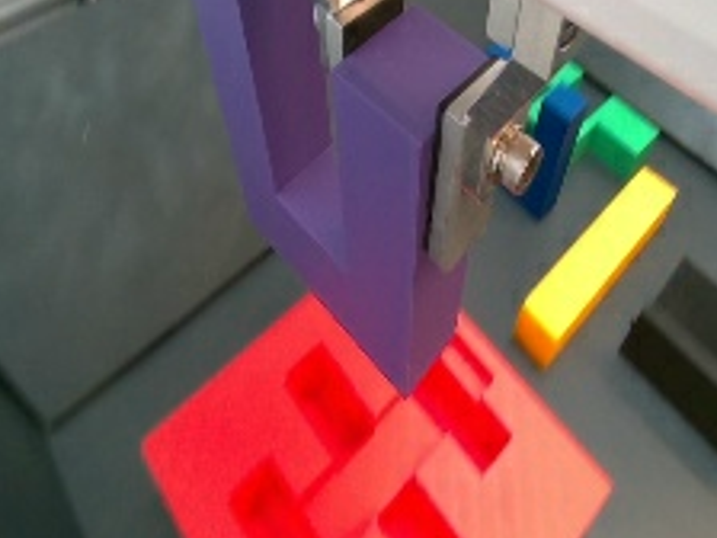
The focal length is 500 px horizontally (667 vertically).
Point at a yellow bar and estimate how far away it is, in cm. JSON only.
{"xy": [600, 257], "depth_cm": 44.7}
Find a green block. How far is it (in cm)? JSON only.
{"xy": [616, 132], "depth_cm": 53.6}
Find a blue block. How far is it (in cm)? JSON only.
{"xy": [561, 110], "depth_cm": 44.1}
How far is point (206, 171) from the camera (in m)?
0.449
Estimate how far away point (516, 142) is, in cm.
11.1
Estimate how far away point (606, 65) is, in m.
0.611
